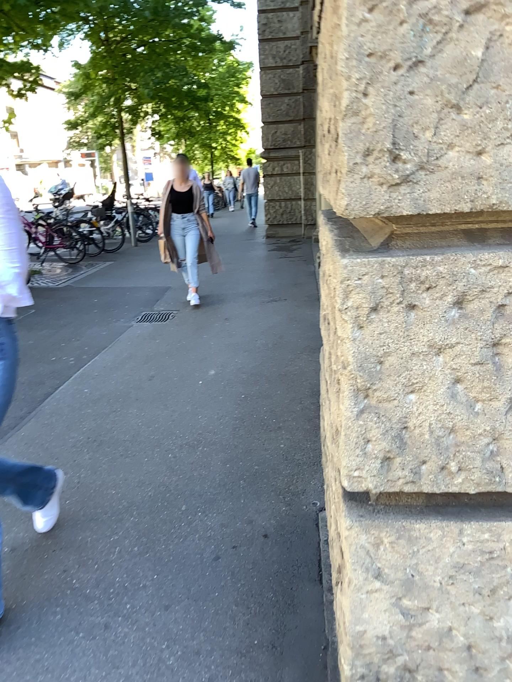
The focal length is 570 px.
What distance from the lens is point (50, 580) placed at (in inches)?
81.1

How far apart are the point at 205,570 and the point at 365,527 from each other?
1.17 meters

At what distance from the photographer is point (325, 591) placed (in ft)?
6.42

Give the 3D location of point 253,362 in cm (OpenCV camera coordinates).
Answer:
(-3, 18, 436)

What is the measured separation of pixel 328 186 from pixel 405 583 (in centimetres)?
83

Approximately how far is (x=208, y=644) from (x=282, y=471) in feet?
3.48

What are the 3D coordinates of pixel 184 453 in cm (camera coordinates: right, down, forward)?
(-38, 59, 298)

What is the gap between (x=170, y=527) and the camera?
7.70 ft

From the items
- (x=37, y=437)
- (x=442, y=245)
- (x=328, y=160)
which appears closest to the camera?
(x=442, y=245)

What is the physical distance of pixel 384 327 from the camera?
3.20ft

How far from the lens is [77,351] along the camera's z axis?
192 inches

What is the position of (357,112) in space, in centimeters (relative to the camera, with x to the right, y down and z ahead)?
(15, -35, 88)

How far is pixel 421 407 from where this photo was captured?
3.31ft

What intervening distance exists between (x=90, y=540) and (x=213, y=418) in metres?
1.24

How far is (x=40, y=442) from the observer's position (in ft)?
10.4

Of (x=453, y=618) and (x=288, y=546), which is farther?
(x=288, y=546)

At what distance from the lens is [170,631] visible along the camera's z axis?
1.82 meters

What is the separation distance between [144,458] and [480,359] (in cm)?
227

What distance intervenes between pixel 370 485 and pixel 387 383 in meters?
0.20

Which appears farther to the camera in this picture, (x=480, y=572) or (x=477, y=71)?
(x=480, y=572)

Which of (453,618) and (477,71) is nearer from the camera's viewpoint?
(477,71)

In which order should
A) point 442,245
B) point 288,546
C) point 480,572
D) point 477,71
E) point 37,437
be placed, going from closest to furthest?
1. point 477,71
2. point 442,245
3. point 480,572
4. point 288,546
5. point 37,437

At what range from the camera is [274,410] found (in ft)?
11.3
